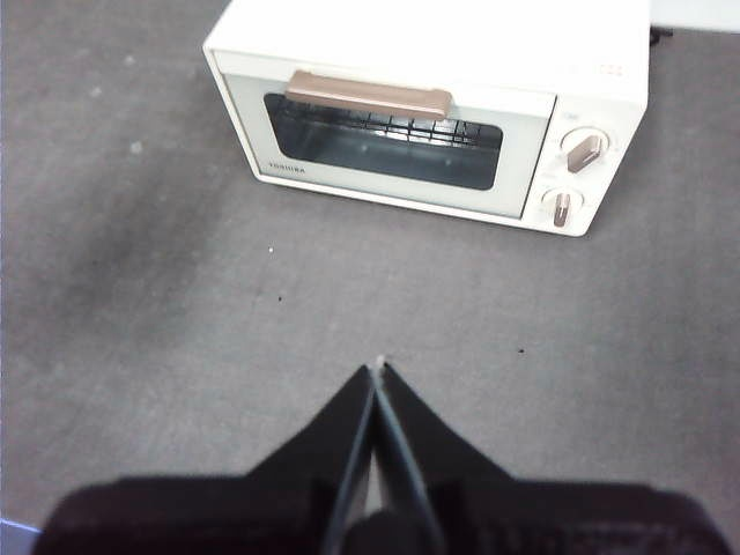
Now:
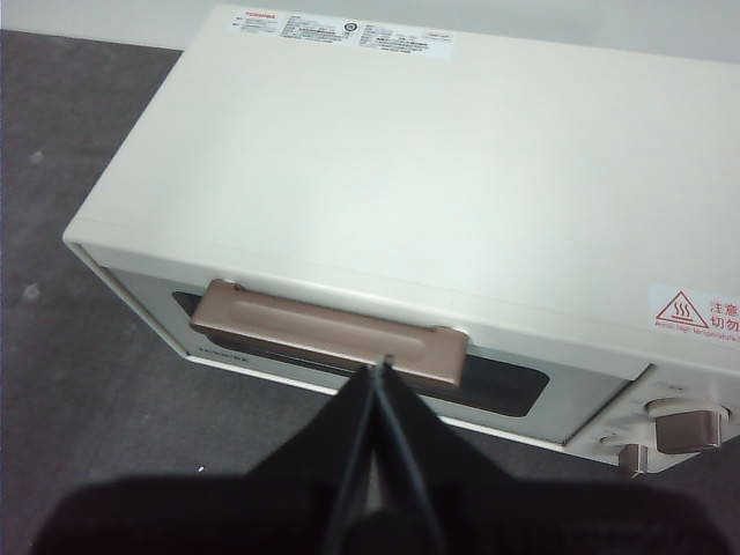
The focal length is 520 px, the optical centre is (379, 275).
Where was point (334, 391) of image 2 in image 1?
[363, 197]
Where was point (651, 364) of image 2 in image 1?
[556, 95]
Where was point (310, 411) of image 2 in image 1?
[345, 217]
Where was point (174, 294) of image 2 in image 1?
[265, 97]
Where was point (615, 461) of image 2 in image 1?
[552, 224]
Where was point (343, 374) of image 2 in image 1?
[371, 170]
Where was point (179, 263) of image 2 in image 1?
[276, 58]
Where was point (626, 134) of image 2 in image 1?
out of view
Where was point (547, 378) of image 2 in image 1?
[501, 134]
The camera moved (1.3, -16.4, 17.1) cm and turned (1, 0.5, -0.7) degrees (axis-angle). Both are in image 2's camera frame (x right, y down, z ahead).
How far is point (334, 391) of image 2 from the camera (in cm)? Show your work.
Same point in image 1: (363, 197)
Lens distortion: small
Corrected for the turn = (363, 197) rotated by (-1, -0.5, 0.7) degrees = (359, 206)
Disparity in y = 206 - 391 = -185 px
Pixels from centre = 206 - 275 = -69 px
Depth = (focal length · move down - pixels from centre · move ahead) / disparity = (520 · (-16.4) - (-69) · 17.1) / (-185) = (-8528 - (-1179.9)) / (-185) = -7348.1 / (-185) = 39.7 cm
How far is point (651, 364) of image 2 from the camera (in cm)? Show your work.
Same point in image 1: (556, 95)
Lens distortion: small
Corrected for the turn = (556, 95) rotated by (-1, -0.5, 0.7) degrees = (552, 108)
Disparity in y = 108 - 364 = -256 px
Pixels from centre = 108 - 275 = -167 px
Depth = (focal length · move down - pixels from centre · move ahead) / disparity = (520 · (-16.4) - (-167) · 17.1) / (-256) = (-8528 - (-2855.7)) / (-256) = -5672.3 / (-256) = 22.2 cm
